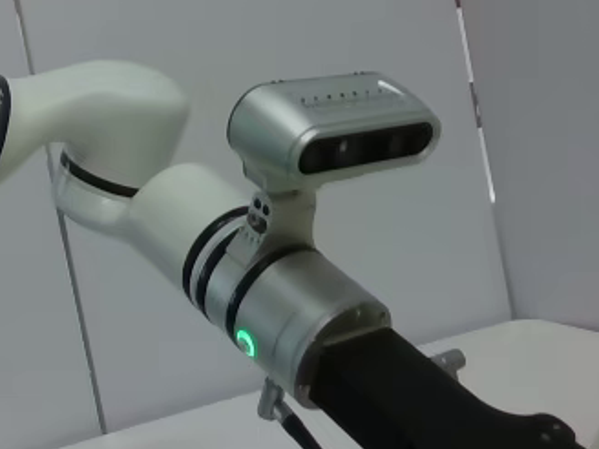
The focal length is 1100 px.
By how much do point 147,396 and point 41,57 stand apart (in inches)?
11.81

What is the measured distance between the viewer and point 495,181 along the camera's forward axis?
1.061 m

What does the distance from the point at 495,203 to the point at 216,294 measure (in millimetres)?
565

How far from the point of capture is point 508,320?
1.082m

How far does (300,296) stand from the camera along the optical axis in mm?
524

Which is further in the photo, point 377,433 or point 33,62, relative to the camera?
point 33,62

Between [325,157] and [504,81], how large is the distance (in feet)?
1.800

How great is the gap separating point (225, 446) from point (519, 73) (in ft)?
1.378

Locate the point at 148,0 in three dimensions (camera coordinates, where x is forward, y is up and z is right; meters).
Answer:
(0.919, 0.189, -0.127)

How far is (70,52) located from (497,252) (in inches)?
17.71

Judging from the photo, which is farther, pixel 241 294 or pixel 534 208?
pixel 534 208

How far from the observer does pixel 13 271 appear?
89.3 centimetres

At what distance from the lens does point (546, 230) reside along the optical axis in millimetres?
1011

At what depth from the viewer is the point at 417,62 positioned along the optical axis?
1.026m

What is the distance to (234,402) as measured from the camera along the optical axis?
3.096 feet

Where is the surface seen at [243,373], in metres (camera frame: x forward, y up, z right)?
(0.976, -0.130, -0.049)

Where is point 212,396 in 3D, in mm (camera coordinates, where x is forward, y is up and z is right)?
(964, -149, -75)

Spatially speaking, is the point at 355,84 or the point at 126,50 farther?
the point at 126,50

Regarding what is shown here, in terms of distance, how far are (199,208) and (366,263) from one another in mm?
447

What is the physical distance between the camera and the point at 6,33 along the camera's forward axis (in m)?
0.875

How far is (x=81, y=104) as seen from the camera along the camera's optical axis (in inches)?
23.83
